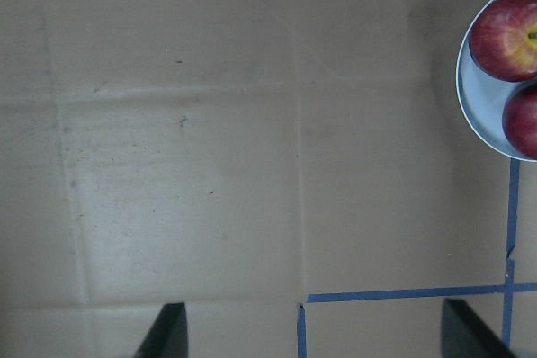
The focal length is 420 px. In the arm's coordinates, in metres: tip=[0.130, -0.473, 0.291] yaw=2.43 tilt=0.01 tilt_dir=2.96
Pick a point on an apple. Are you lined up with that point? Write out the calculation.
Apple: at (517, 36)
Spot straight below the gripper: (292, 187)
Error right in the image ≈ 0.194 m
Error up in the image ≈ 0.141 m
Image right, in the arm's axes = (cos(yaw), sin(yaw)) = (cos(2.43), sin(2.43)) = (-0.757, 0.653)
Image up, in the arm's axes = (-sin(yaw), cos(yaw)) = (-0.653, -0.757)
Move = error right × image right + error up × image up = 0.194 × (-0.757, 0.653) + 0.141 × (-0.653, -0.757) = (-0.239, 0.020) m
New position = tip + move = (0.130, -0.473) + (-0.239, 0.020) = (-0.109, -0.453) m
Length of the move = √((-0.239)² + 0.020²) = 0.240 m
Lined up (within 0.02 m)? 0.240 ≥ 0.02, so no
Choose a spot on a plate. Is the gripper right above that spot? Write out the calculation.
Plate: at (483, 94)
Spot straight below the gripper: (292, 187)
Error right in the image ≈ 0.201 m
Error up in the image ≈ 0.095 m
Image right, in the arm's axes = (cos(yaw), sin(yaw)) = (cos(2.43), sin(2.43)) = (-0.757, 0.653)
Image up, in the arm's axes = (-sin(yaw), cos(yaw)) = (-0.653, -0.757)
Move = error right × image right + error up × image up = 0.201 × (-0.757, 0.653) + 0.095 × (-0.653, -0.757) = (-0.214, 0.059) m
New position = tip + move = (0.130, -0.473) + (-0.214, 0.059) = (-0.084, -0.414) m
Length of the move = √((-0.214)² + 0.059²) = 0.222 m
Lined up (within 0.02 m)? 0.222 ≥ 0.02, so no
